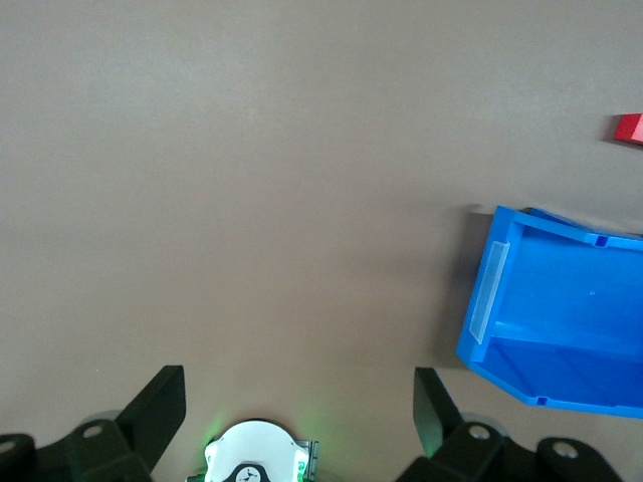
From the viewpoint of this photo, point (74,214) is 0.58 meters away.
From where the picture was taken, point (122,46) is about 0.51 meters away.
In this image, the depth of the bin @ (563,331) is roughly 0.63 meters.
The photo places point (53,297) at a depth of 0.61 meters.
